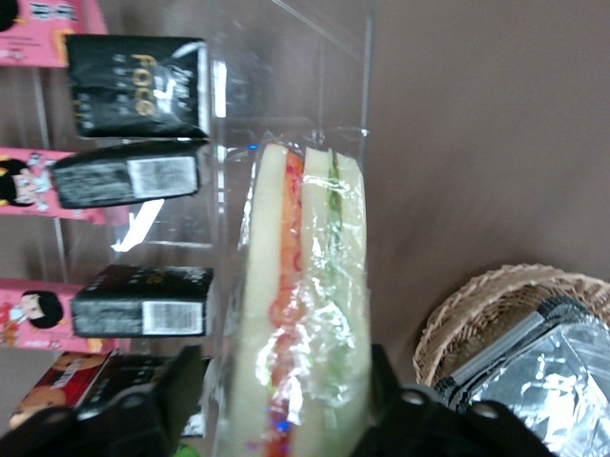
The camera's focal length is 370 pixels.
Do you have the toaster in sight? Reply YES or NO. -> NO
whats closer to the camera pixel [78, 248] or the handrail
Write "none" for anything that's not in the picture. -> none
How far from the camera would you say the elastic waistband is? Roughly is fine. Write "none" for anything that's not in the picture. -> none
